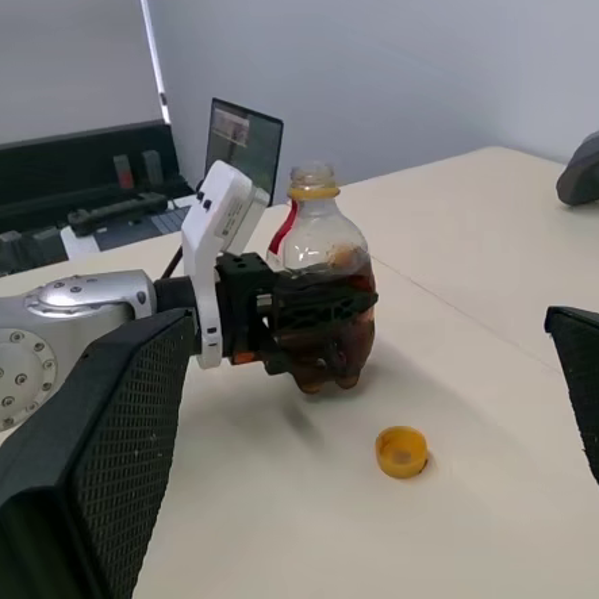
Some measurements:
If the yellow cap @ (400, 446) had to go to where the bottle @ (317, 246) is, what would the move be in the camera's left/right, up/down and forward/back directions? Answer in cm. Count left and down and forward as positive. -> 5.0, -11.9, -0.3
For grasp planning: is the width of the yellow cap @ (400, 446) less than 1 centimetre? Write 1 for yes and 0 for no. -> 0
